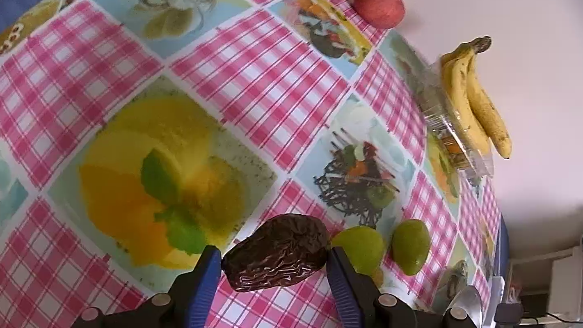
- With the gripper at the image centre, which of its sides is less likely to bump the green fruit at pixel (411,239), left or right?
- left
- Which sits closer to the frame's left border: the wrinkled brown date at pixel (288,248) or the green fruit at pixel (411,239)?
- the wrinkled brown date
